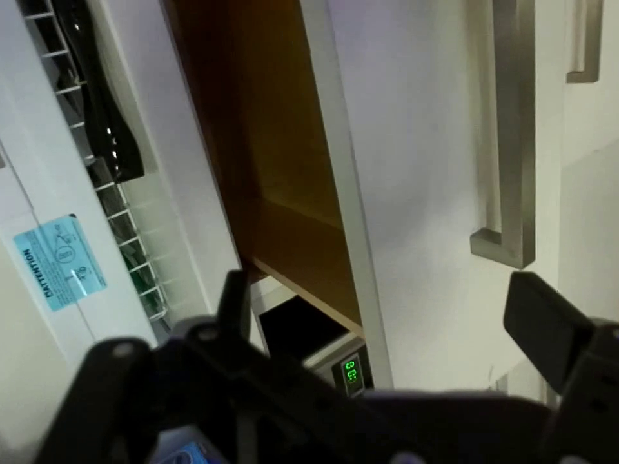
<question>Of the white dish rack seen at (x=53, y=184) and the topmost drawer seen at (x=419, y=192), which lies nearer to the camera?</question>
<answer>The topmost drawer is the nearer one.</answer>
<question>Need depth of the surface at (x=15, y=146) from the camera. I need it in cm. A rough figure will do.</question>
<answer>About 45 centimetres.</answer>
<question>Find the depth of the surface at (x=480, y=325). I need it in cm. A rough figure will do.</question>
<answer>It's 30 centimetres away.</answer>
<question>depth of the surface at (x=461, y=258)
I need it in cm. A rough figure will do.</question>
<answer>27 centimetres.</answer>
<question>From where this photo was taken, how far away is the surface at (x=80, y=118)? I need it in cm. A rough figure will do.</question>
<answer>Roughly 50 centimetres from the viewpoint.</answer>
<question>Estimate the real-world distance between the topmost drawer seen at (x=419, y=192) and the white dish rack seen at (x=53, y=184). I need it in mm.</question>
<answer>approx 402 millimetres</answer>
